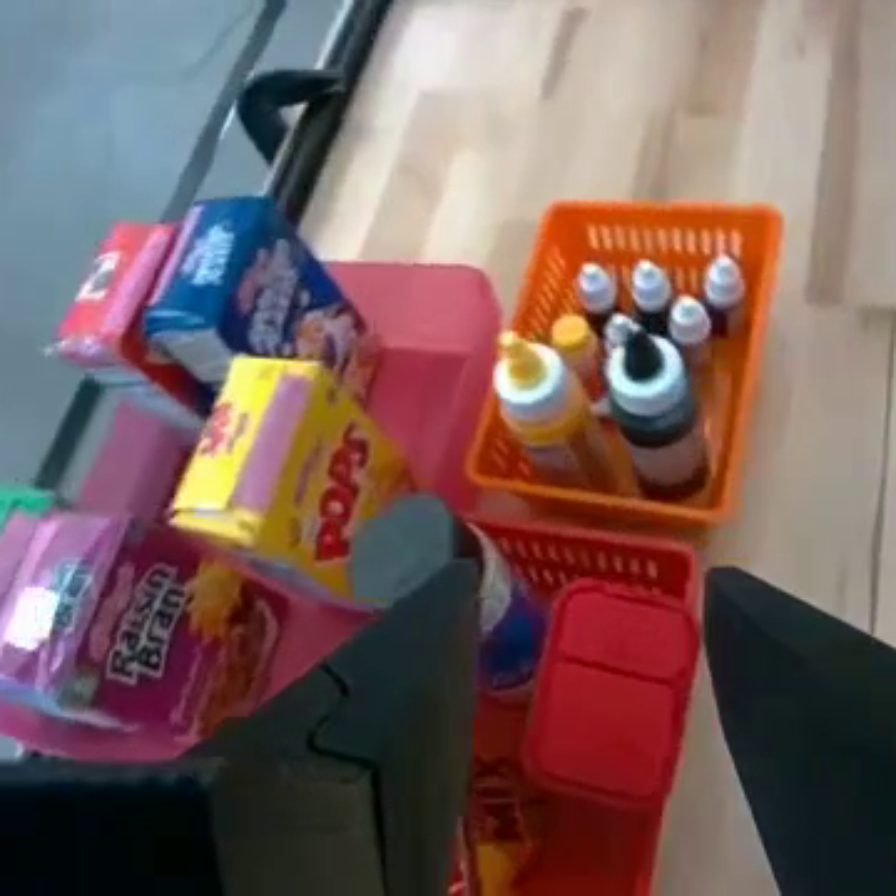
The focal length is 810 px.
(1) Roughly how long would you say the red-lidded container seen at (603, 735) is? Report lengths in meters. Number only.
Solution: 0.067
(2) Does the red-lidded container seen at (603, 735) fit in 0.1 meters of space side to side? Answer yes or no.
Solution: yes
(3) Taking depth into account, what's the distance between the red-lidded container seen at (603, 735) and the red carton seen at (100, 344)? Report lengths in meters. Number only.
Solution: 0.263
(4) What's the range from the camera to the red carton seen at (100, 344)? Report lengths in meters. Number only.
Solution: 0.344
